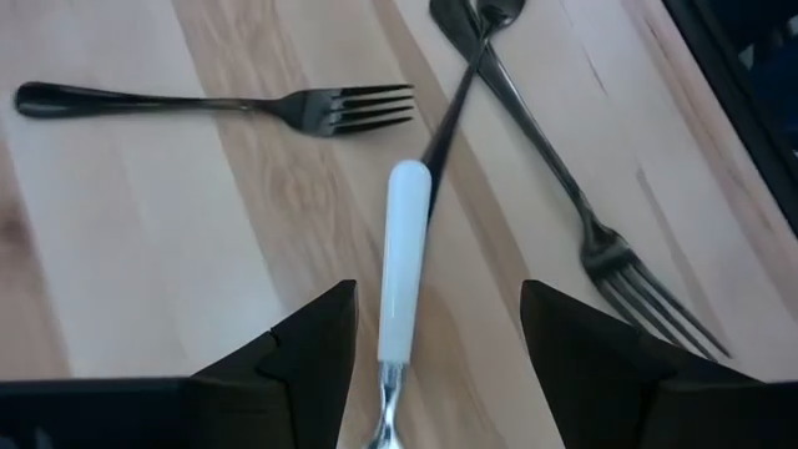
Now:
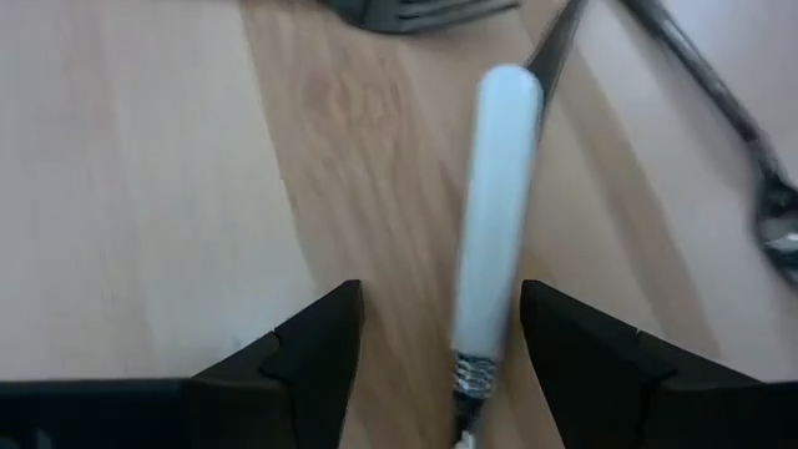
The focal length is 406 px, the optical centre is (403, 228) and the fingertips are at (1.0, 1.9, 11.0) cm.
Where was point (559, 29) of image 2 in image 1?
[448, 124]
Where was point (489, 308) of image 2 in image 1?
[401, 331]
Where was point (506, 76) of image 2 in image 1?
[407, 170]
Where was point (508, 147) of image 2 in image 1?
[409, 220]
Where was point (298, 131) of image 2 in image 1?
[269, 217]
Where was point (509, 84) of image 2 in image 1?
[409, 176]
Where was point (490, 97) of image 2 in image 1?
[397, 186]
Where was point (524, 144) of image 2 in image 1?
[421, 218]
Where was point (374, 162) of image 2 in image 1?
[322, 234]
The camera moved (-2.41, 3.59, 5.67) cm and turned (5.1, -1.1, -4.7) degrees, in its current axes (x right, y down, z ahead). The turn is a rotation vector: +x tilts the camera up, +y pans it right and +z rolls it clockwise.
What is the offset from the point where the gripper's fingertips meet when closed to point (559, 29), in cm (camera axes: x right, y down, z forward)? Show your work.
Match in image 1: (448, 124)
Lens distortion: small
Corrected for the turn = (448, 124) rotated by (-5.1, 1.1, 4.7) degrees = (462, 166)
Shift in y = 166 - 29 = 137 px
Pixels from centre = 166 - 228 = -62 px
Depth = (focal length * move down - pixels from centre * move ahead) / shift = (406 * 3.59 - (-62) * 5.67) / 137 = (1457.54 - (-351.54)) / 137 = 1809.08 / 137 = 13.2 cm
Right of the camera = (x - centre x) * depth / focal length = (559 - 403) * 13.2 / 406 = 5.1 cm
Down from the camera = (y - centre y) * depth / focal length = (29 - 228) * 13.2 / 406 = -6.5 cm
From the fingertips = (right, down, depth) - fingertips = (5.1, -6.5, 13.2) - (1.0, 1.9, 11.0) = (4.1, -8.4, 2.2) cm
Between the fingers? no
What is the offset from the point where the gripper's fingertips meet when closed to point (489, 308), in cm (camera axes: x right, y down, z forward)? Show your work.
Match in image 1: (401, 331)
Lens distortion: small
Corrected for the turn = (401, 331) rotated by (-5.1, 1.1, 4.7) degrees = (399, 370)
Shift in x = 399 - 489 = -90 px
Pixels from centre = 399 - 403 = -4 px
Depth = (focal length * move right - pixels from centre * move ahead) / shift = (406 * (-2.41) - (-4) * 5.67) / (-90) = (-978.46 - (-22.68)) / (-90) = -955.78 / (-90) = 10.6 cm
Right of the camera = (x - centre x) * depth / focal length = (489 - 403) * 10.6 / 406 = 2.2 cm
Down from the camera = (y - centre y) * depth / focal length = (308 - 228) * 10.6 / 406 = 2.1 cm
From the fingertips = (right, down, depth) - fingertips = (2.2, 2.1, 10.6) - (1.0, 1.9, 11.0) = (1.2, 0.2, -0.4) cm
Between the fingers? yes
